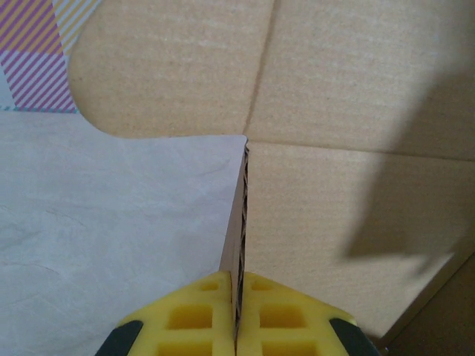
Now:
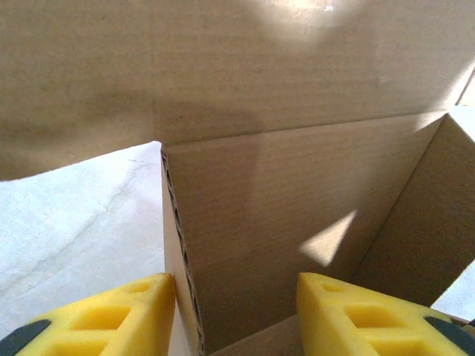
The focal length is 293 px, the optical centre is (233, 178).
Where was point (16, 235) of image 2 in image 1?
[101, 287]
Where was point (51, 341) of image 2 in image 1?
on the gripper
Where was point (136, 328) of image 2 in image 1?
on the gripper
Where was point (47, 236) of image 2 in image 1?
[129, 299]
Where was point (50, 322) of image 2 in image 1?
on the gripper
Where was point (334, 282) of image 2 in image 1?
on the gripper
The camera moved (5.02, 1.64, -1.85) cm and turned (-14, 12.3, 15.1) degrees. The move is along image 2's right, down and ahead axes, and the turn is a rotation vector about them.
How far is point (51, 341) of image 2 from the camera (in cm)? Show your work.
Match in image 1: it moves with the camera, so can't triangulate
Depth by eye ≈ 5.7 cm
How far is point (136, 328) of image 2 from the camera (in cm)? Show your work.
Match in image 1: it moves with the camera, so can't triangulate
Depth by eye ≈ 6.1 cm
